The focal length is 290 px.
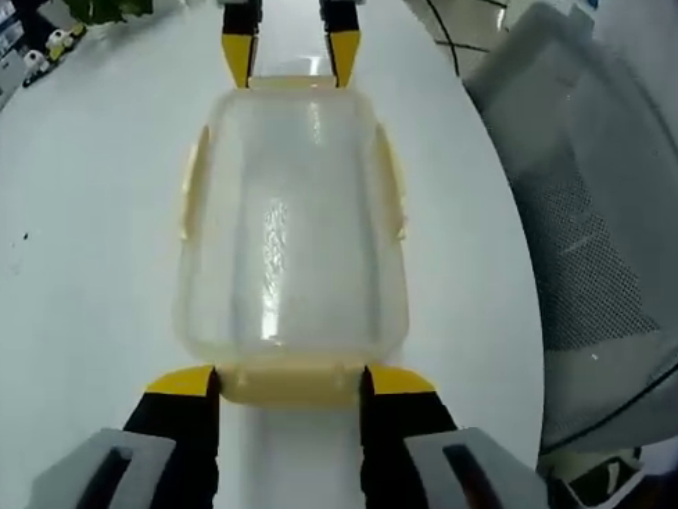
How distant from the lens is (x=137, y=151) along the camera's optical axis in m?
0.263

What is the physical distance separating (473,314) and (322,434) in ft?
0.471

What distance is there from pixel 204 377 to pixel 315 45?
1.354 feet

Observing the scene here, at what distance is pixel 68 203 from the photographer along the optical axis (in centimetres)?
23.9

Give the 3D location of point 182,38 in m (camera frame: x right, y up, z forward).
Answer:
(-0.268, 0.382, 0.359)

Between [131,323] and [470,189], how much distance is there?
32.7cm

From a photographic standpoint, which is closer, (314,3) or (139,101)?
(139,101)

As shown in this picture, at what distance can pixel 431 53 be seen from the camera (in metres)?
0.332

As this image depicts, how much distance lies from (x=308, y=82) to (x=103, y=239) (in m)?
0.246

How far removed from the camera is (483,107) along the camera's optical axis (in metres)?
0.311

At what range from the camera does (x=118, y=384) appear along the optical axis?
180 mm

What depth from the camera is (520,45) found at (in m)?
0.225

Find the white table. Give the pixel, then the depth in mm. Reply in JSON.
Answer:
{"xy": [60, 243], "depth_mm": 221}

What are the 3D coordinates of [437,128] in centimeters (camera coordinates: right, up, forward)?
(10.7, 12.9, 27.6)

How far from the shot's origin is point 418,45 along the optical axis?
0.339m

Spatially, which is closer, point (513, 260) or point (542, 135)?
point (513, 260)

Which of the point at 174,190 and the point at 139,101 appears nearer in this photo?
the point at 174,190

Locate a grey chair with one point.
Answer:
(601, 214)

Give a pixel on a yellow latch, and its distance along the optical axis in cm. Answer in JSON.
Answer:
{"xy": [289, 386], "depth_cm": 11.0}

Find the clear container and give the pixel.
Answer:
(289,229)

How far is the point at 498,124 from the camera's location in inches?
11.87
